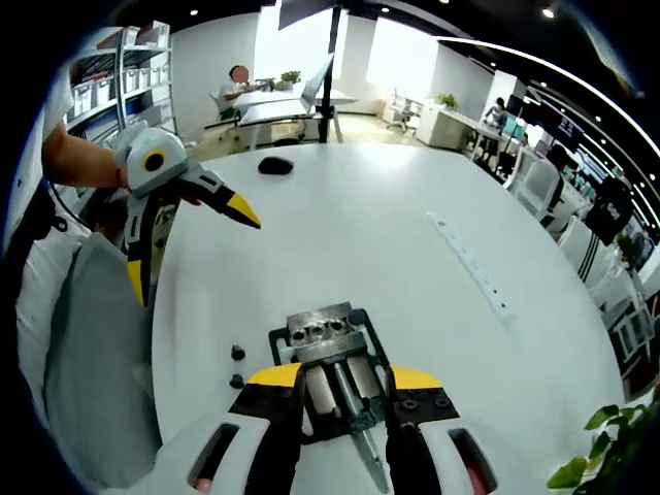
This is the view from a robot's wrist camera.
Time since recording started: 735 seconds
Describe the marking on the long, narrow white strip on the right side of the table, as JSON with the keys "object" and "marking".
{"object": "long white strip", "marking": "a row of small dots along its length"}
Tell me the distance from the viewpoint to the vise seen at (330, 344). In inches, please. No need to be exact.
About 9 inches.
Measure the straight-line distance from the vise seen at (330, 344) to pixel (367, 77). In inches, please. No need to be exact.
About 196 inches.
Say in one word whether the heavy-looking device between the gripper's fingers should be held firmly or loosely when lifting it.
Firmly
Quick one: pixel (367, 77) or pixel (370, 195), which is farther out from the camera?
Pixel (367, 77).
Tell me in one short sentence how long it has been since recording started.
It has been 735 seconds since recording started.
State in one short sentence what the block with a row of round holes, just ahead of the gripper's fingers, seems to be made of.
It seems to be made of metal.
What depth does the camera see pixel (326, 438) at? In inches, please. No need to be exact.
About 7 inches.
